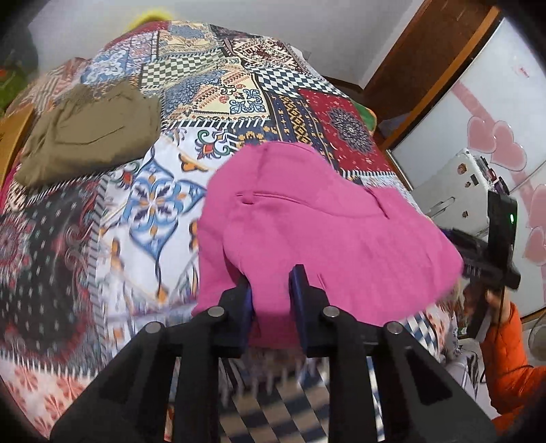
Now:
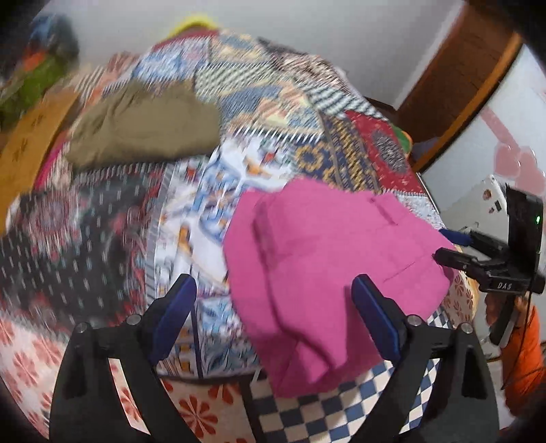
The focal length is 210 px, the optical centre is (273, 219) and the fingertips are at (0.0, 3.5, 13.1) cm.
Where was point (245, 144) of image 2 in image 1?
[180, 138]
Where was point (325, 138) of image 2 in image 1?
[272, 120]
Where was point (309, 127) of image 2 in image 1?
[254, 110]
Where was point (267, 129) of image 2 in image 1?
[205, 118]
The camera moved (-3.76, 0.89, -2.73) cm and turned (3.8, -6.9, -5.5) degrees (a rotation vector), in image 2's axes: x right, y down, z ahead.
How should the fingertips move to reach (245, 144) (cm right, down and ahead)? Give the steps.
Same point in image 1: (180, 138)
Lens distortion: too large to triangulate
Estimated depth ~ 26.6 cm
Right of the camera ~ -3.8 cm
Down from the camera ~ -10.0 cm
From the fingertips = (right, down, depth) - fingertips = (-3.8, -10.0, 26.6) - (0.0, 3.5, 13.1) = (-3.8, -13.5, 13.5) cm
Would closing now pinch that exact spot? no
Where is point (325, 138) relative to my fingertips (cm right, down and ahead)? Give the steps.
Same point in image 1: (272, 120)
Lens distortion: too large to triangulate
Estimated depth ~ 30.8 cm
Right of the camera ~ 8.1 cm
Down from the camera ~ -12.9 cm
From the fingertips = (right, down, depth) - fingertips = (8.1, -12.9, 30.8) - (0.0, 3.5, 13.1) = (8.1, -16.4, 17.7) cm
Would closing now pinch that exact spot? no
